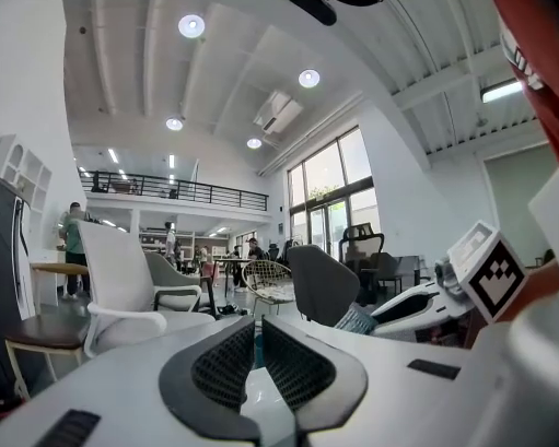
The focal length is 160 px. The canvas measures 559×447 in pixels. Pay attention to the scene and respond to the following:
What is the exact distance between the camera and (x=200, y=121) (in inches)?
173.11

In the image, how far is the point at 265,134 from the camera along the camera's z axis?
5054 mm

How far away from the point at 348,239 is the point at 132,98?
20.025 ft

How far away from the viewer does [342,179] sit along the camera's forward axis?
168.27 inches

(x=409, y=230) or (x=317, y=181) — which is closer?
(x=409, y=230)

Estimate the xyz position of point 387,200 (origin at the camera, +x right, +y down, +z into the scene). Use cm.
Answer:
(223.6, -48.9, 319.4)

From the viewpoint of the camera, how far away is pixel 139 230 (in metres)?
3.71

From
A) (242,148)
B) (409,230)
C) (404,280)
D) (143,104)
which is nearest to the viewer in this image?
(404,280)

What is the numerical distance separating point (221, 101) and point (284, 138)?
2247 mm

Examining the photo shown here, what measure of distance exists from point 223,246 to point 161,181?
2.95 metres

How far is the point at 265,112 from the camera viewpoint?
13.368ft

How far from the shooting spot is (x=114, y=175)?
133.88 inches

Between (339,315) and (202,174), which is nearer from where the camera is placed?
(339,315)

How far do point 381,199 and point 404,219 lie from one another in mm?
617

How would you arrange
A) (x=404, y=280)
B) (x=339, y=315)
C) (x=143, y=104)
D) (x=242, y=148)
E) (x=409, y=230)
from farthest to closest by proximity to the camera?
(x=242, y=148) > (x=143, y=104) > (x=409, y=230) > (x=404, y=280) > (x=339, y=315)

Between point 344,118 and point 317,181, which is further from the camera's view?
point 317,181

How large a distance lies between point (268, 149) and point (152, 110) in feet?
13.33

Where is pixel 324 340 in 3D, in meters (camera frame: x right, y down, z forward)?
(0.023, 0.056, 0.070)

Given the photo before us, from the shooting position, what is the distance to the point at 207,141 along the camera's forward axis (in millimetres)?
4864

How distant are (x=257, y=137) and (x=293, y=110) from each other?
1623mm

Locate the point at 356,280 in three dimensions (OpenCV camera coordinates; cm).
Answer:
(31.2, 22.4, 62.9)

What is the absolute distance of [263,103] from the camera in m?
4.07

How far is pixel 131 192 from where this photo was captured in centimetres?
365.3
